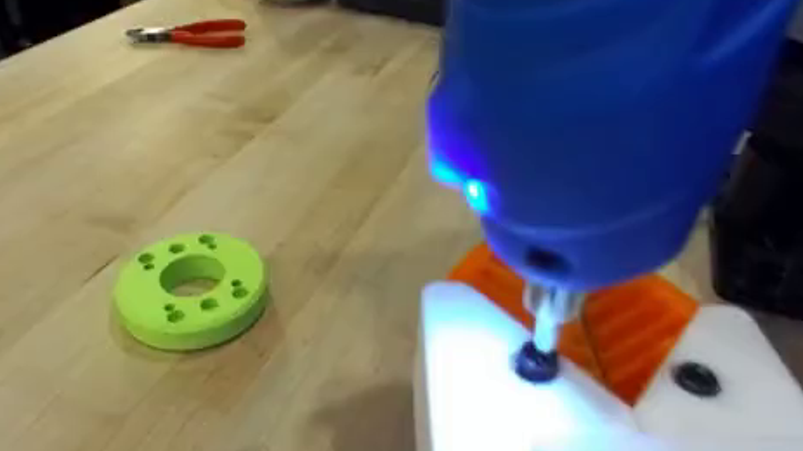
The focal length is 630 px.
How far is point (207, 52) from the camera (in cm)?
70.8
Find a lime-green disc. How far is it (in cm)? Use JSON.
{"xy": [179, 321], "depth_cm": 35.2}
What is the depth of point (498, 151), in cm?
10.6
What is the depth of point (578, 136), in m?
0.098
